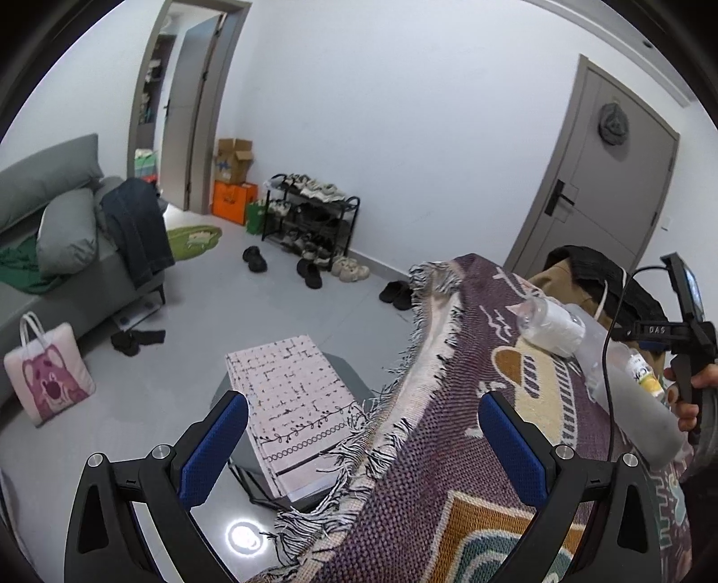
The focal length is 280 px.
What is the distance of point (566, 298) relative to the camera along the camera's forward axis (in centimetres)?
58.8

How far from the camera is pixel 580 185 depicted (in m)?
1.137

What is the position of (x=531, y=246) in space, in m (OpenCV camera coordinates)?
(1.057, -0.403, 1.458)

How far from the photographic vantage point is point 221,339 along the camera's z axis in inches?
45.60

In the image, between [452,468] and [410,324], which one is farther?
[410,324]

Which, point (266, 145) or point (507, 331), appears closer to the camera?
point (507, 331)

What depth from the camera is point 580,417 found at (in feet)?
0.810

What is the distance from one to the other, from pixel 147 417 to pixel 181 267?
41.61 inches

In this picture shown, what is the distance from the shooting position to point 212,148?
1.830 metres

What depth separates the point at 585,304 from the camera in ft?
1.911

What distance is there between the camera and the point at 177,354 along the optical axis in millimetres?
1008

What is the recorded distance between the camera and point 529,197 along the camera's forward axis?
4.384ft

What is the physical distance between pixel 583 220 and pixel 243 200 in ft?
8.171

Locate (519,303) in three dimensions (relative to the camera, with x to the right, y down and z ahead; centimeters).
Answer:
(27.6, -1.4, 42.6)

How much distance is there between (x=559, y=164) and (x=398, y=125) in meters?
1.029

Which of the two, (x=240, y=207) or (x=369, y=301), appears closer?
(x=369, y=301)

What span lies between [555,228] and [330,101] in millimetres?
1692

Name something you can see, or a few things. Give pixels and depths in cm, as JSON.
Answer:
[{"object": "stool", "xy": [351, 374], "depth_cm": 65.5}]
